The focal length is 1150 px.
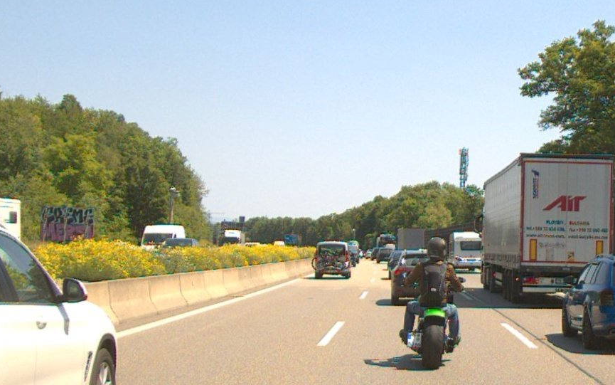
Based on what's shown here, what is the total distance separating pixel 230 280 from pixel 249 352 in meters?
21.0

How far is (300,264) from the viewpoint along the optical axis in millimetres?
68027

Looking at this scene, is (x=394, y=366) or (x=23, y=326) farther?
(x=394, y=366)

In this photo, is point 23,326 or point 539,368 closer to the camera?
point 23,326

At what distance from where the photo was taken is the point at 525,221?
30514 millimetres

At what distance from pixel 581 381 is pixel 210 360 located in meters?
5.31

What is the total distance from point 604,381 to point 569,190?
58.1 ft

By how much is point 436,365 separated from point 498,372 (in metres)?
0.86

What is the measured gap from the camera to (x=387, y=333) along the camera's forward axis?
21081 mm

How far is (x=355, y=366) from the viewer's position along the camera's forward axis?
49.6 ft

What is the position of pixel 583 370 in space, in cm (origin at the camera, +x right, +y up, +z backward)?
(359, -221, -1464)

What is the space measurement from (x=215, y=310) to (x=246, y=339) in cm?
904

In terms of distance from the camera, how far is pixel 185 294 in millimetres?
30479

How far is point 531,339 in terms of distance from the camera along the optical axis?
1966cm

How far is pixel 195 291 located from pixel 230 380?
1858 cm

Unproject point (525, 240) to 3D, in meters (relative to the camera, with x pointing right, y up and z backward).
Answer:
(5.84, -1.23, -30.49)

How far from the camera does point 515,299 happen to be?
33.2 m

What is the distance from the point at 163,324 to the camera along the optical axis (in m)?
23.6

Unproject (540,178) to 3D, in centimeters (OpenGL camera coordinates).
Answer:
(627, 38, -3053)

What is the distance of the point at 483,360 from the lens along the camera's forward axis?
16.0m
